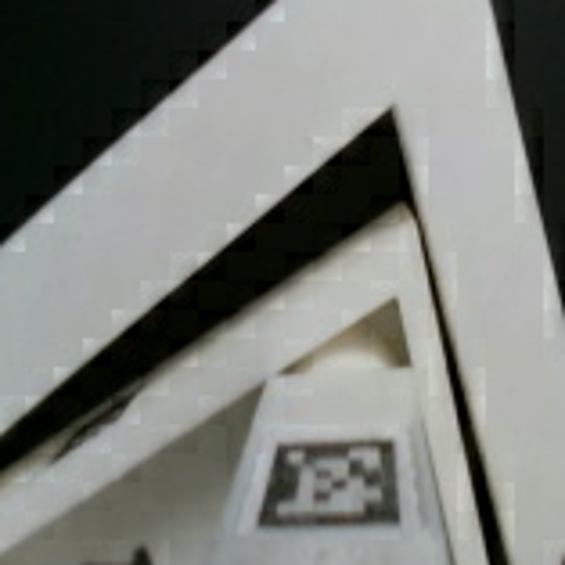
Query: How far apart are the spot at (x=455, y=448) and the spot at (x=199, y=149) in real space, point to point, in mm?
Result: 61 mm.
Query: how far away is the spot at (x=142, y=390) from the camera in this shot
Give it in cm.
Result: 13.1 cm.
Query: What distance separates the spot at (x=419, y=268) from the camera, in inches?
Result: 4.4 in.
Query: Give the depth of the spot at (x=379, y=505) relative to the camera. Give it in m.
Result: 0.079 m.
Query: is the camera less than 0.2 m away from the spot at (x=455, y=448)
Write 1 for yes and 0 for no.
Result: 1
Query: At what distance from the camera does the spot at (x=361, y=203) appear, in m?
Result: 0.137 m.
